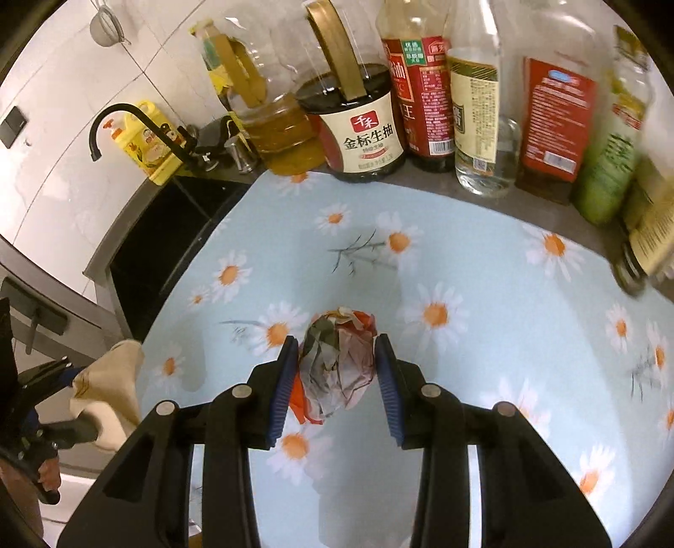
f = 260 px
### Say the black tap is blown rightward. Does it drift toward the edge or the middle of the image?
The middle

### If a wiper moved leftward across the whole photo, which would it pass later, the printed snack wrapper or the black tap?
The black tap

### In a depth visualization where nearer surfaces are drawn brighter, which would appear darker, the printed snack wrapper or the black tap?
The black tap

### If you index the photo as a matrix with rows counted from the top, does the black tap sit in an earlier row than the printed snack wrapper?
Yes

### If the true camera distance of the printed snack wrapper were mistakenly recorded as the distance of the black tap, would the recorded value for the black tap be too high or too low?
Too low

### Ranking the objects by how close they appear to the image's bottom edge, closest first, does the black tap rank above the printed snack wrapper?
No

